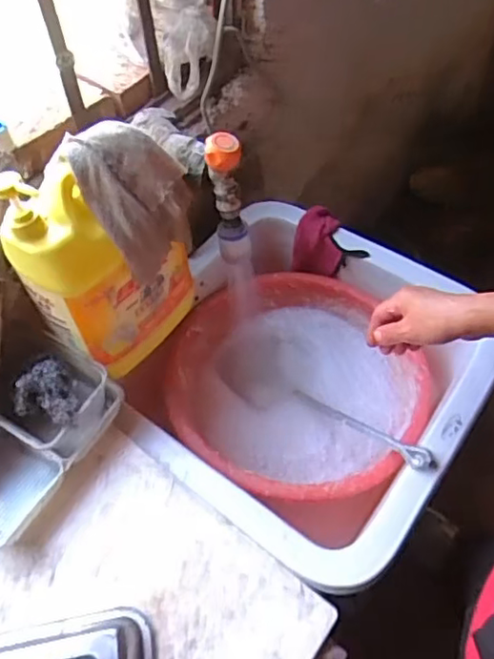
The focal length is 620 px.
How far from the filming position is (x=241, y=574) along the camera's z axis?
2.292ft

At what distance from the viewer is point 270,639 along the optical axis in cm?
66.8

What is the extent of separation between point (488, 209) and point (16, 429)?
151.4 cm

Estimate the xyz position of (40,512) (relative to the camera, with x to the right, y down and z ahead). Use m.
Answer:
(-0.229, 0.199, 0.742)

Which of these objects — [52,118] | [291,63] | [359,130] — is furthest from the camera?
[359,130]

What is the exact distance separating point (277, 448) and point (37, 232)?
1.447ft

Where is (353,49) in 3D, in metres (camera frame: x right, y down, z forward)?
(0.214, -0.565, 1.177)

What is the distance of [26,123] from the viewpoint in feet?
2.734

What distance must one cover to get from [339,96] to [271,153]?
269 mm

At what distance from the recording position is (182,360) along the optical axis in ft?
3.039

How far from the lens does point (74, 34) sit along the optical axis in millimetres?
854

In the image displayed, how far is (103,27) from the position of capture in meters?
0.844

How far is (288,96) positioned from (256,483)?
63.1 centimetres

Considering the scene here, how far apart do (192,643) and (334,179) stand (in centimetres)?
103.3

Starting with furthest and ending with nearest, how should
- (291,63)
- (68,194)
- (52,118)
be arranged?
(291,63)
(52,118)
(68,194)

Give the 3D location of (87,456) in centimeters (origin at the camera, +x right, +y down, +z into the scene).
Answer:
(-18.7, 14.4, 77.0)

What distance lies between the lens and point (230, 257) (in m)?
0.779

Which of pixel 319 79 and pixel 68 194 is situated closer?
pixel 68 194

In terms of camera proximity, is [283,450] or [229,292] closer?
[283,450]

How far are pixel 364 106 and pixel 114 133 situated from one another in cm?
85.9

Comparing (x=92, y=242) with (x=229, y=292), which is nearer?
(x=92, y=242)

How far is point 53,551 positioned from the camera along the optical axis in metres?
0.726

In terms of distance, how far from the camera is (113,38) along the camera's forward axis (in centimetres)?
85.7
